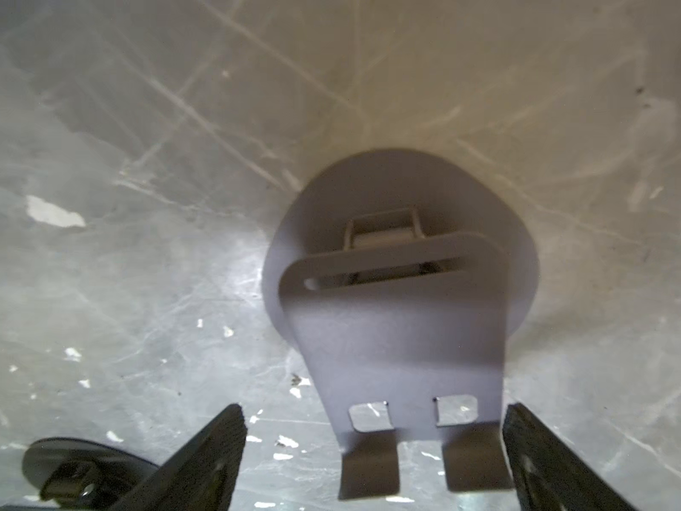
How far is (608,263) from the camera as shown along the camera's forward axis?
0.256 ft

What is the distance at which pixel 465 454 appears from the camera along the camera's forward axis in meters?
0.089

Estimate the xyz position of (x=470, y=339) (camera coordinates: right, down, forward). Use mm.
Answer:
(33, 20, 69)

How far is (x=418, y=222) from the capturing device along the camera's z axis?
7.4cm

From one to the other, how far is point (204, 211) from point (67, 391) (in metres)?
0.108

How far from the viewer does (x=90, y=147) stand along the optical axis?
0.080m

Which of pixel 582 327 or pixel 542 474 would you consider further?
pixel 582 327

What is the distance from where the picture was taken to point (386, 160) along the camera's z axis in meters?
0.072

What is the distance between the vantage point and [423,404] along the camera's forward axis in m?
0.083

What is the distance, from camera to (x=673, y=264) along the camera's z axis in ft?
0.249

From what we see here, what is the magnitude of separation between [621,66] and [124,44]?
0.109 metres

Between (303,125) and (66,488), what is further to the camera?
(66,488)

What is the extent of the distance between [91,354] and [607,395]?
201 mm

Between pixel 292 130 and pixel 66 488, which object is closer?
pixel 292 130

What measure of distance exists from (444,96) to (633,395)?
132mm

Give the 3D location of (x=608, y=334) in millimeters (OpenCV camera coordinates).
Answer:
(93, 26, 90)

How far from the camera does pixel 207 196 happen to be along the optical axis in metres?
0.083

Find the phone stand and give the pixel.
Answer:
[394,331]
